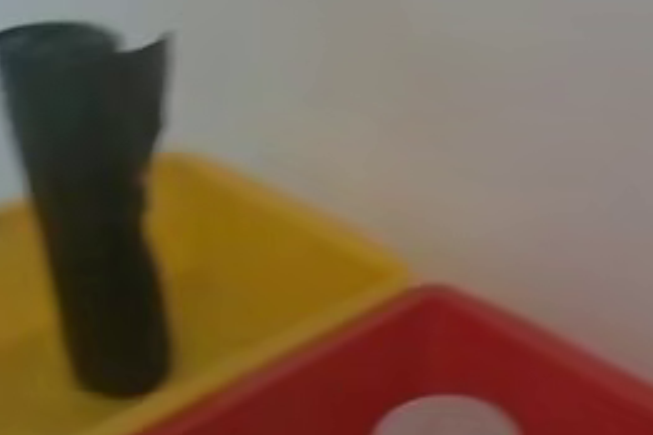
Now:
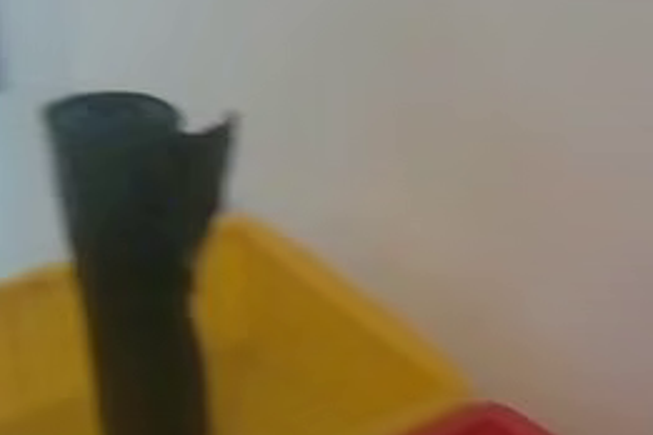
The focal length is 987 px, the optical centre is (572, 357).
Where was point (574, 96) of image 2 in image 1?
[367, 9]
